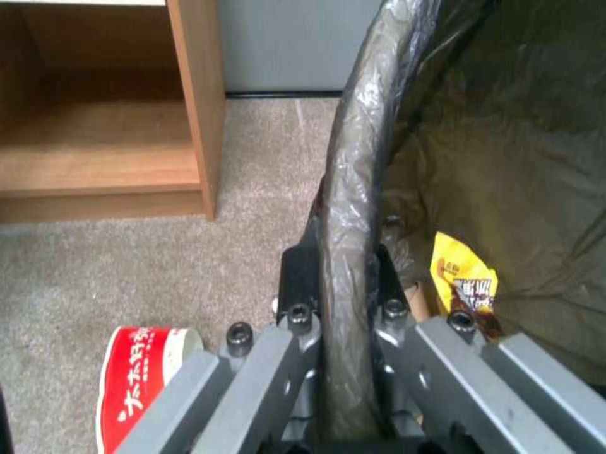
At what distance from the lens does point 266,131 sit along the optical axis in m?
0.689

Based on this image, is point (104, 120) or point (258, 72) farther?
point (258, 72)

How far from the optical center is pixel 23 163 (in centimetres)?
51.3

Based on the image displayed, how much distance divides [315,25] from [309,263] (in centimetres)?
63.8

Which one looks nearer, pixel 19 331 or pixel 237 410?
pixel 237 410

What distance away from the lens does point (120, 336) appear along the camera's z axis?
398 millimetres

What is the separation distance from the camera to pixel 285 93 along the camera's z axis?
2.504 ft

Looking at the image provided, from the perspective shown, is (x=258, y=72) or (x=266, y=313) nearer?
(x=266, y=313)

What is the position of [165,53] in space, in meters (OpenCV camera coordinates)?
(-0.304, -0.292, 0.680)

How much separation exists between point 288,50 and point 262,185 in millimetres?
257

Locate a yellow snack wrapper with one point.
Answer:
(464,277)

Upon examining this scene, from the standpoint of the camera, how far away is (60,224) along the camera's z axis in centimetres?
53.4

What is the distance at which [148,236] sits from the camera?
20.79 inches

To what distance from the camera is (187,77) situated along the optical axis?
15.52 inches

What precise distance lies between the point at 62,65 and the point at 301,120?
0.524 m

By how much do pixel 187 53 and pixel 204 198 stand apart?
0.180 metres

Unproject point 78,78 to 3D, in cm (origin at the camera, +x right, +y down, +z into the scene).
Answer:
(-47.5, -24.2, 65.3)

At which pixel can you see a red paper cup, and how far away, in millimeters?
(135, 379), 352 millimeters

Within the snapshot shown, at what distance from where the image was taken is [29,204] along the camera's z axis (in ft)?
1.685
